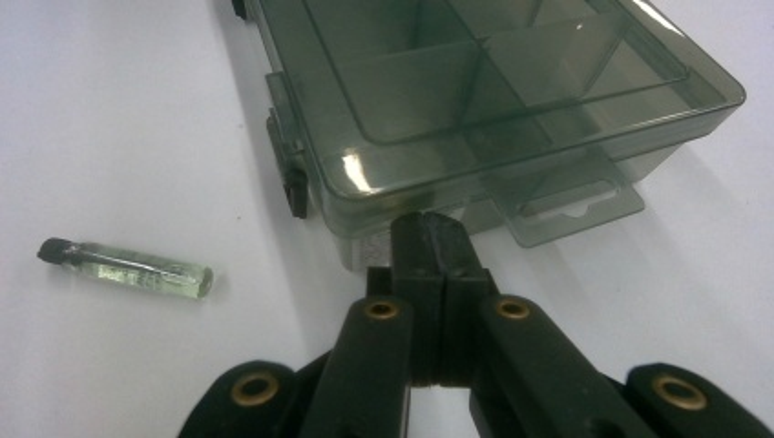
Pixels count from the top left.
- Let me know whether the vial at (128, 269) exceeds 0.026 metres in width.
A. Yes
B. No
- B
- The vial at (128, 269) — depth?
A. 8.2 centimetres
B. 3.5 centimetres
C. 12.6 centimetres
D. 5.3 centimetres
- C
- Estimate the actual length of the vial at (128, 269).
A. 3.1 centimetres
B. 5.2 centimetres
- B
